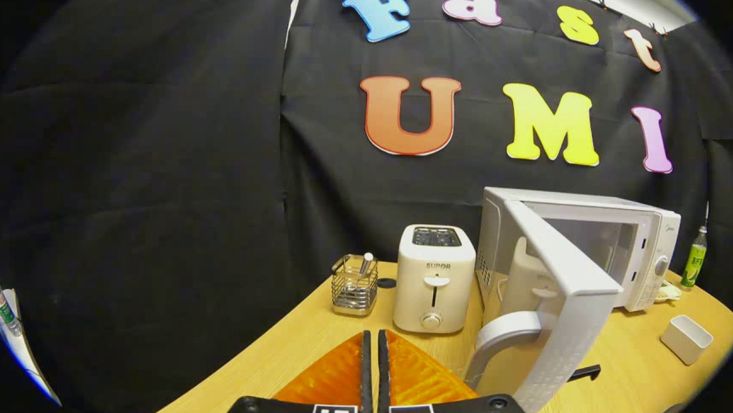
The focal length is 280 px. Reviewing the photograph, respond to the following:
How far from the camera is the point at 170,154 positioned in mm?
514

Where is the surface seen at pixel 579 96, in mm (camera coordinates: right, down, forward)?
(676, -414, 603)

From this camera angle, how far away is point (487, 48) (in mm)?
672

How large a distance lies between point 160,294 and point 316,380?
65.1cm

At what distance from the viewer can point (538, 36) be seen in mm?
612

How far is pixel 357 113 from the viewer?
78.7 centimetres

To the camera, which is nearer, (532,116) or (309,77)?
(532,116)

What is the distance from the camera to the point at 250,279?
741 mm

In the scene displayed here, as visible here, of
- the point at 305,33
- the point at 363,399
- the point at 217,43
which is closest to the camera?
the point at 363,399

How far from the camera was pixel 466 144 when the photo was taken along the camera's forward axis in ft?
2.38

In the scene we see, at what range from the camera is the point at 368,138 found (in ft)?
2.59

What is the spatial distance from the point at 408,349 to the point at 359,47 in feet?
3.08

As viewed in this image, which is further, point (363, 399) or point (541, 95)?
point (541, 95)

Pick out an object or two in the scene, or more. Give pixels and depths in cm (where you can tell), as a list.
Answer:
- table (281,366): 29.4 cm
- curved white handle (498,332)
- white toaster (434,277): 35.8 cm
- small white rectangular dish (686,338)
- wire mesh holder (354,285)
- microwave oven (629,247)

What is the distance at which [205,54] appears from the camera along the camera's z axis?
529 millimetres

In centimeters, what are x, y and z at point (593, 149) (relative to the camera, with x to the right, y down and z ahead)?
(70.1, -21.1, 61.1)

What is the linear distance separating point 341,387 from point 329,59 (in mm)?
956

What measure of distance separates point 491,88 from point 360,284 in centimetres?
71.9
